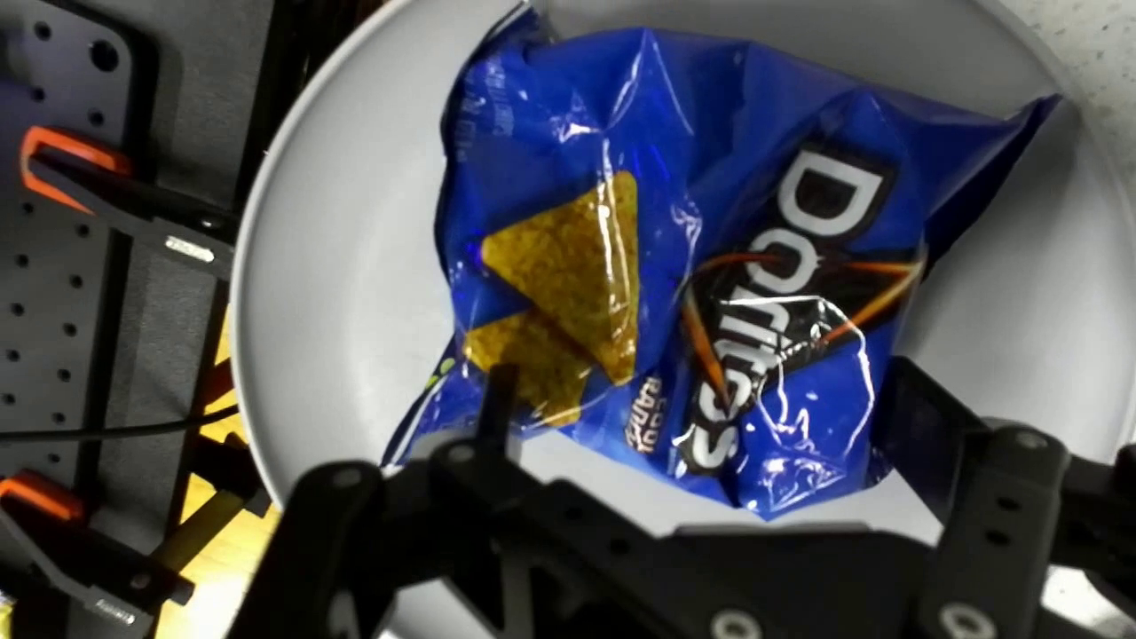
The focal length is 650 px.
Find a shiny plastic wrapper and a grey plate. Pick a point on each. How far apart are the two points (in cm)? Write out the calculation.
Shiny plastic wrapper: at (712, 198), depth ≈ 14.9 cm
Grey plate: at (1023, 311), depth ≈ 18.7 cm
Offset across the image ≈ 10.2 cm
Depth offset = 18.7 - 14.9 = 3.8 cm
Distance = sqrt(offset across the image^2 + depth offset^2) = sqrt(10.2^2 + 3.8^2) = 10.9 cm
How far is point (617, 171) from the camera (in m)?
0.154
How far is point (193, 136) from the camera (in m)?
0.282
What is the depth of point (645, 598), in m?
0.073
